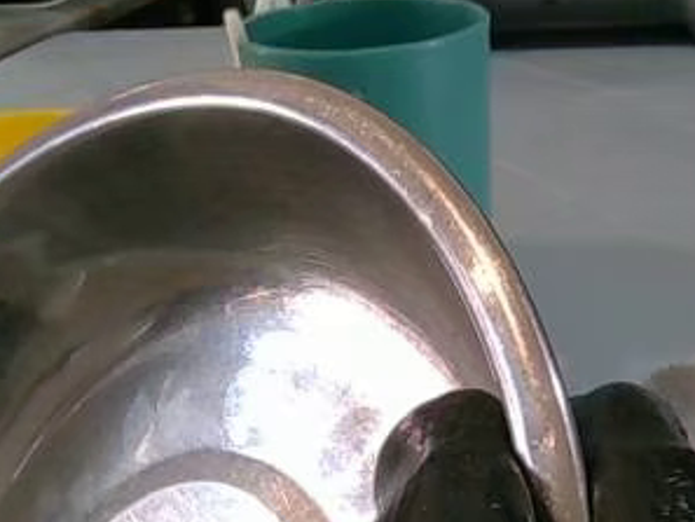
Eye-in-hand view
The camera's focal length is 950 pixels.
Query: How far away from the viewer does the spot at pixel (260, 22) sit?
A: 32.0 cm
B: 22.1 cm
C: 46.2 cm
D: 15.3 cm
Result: A
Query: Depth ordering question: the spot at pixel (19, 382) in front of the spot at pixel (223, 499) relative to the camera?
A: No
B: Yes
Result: A
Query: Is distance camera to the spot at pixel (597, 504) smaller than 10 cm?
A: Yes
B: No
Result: A
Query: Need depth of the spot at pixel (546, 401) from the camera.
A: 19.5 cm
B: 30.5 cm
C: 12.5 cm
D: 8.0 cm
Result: D
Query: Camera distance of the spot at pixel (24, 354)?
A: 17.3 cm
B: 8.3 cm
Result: A
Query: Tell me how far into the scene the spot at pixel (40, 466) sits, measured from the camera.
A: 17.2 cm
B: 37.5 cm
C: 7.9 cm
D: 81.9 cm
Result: A
